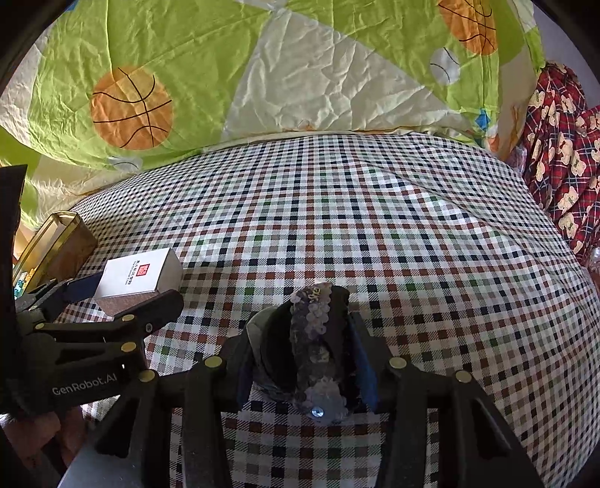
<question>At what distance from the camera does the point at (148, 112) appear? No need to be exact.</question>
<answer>0.23 meters.</answer>
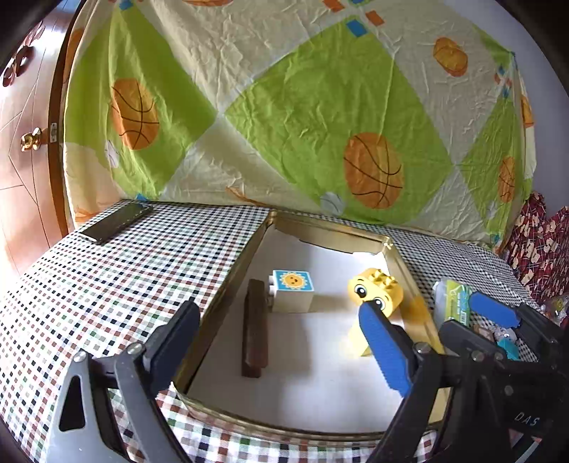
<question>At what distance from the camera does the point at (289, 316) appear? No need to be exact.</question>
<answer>0.21 meters.</answer>
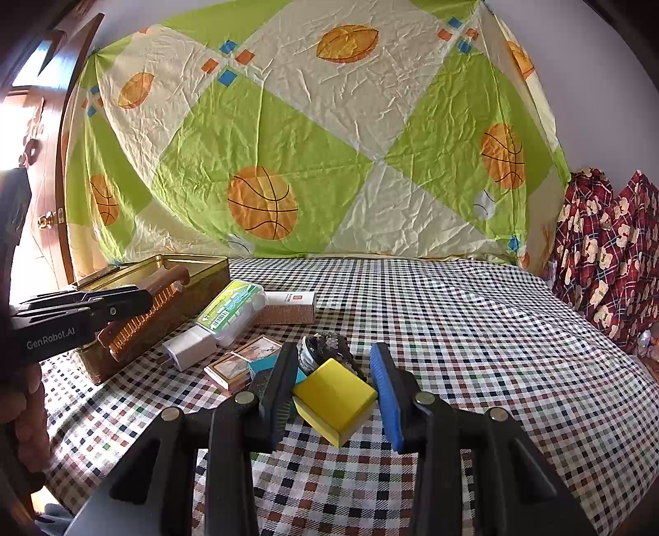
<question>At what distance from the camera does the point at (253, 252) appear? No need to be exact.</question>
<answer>0.55 meters.</answer>
